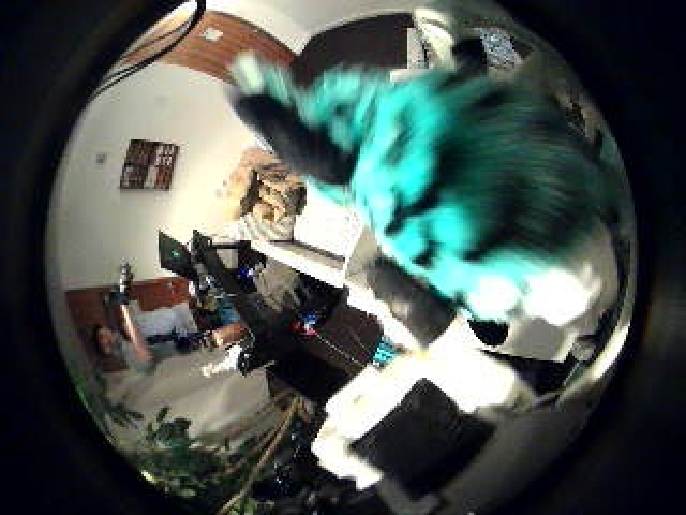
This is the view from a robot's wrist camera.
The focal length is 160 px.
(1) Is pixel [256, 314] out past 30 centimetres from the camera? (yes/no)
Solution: yes
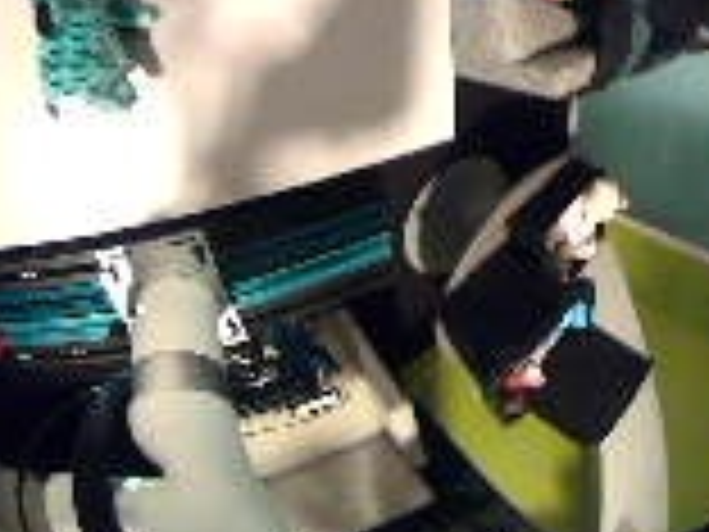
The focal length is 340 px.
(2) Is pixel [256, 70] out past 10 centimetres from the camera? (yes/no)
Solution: yes
